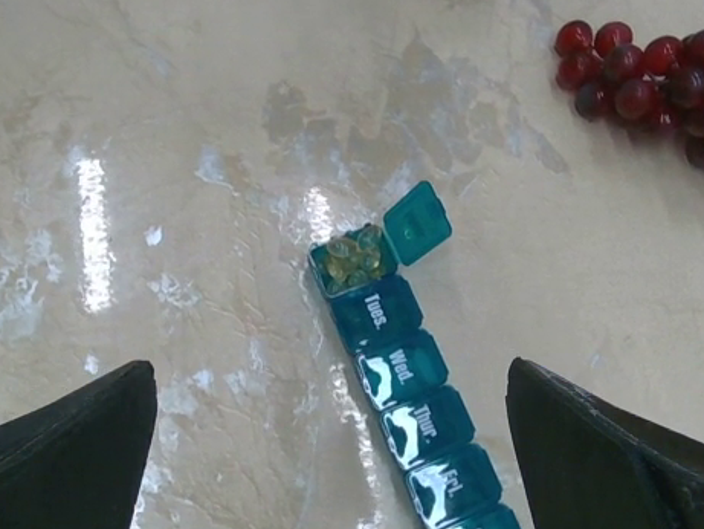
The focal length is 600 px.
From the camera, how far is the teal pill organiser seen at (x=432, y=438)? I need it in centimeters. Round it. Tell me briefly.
The depth of the teal pill organiser seen at (x=432, y=438) is 27 cm.
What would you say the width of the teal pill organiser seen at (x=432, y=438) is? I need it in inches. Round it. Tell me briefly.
To fit around the teal pill organiser seen at (x=432, y=438), the fingers should spread 1 in.
